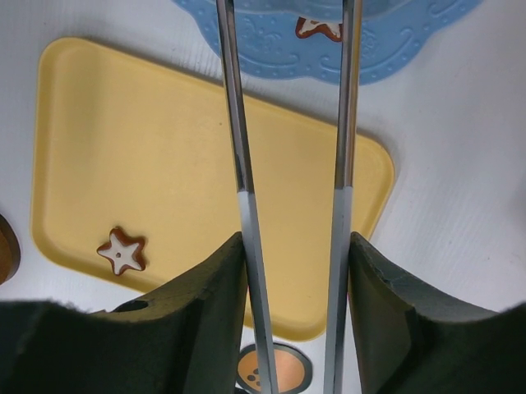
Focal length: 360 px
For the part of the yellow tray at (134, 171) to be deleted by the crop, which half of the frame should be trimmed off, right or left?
left

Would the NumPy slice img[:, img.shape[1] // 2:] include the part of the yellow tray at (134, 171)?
no

